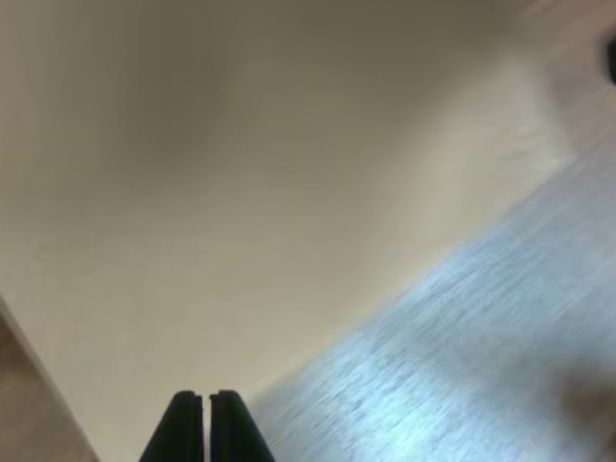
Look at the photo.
Depth comparison between point (466, 414) and point (52, 308): which is farther?
Answer:
point (466, 414)
Which one is more in the foreground, point (568, 205) or point (329, 340)?
Answer:
point (329, 340)
Please verify whether the lens is less than 380 mm from point (494, 187). Write 1 for yes and 0 for no.
Answer:
1
Report the point-to-point distance between point (568, 205) and point (52, 308). Give it in millimeters.
Answer:
around 357 mm
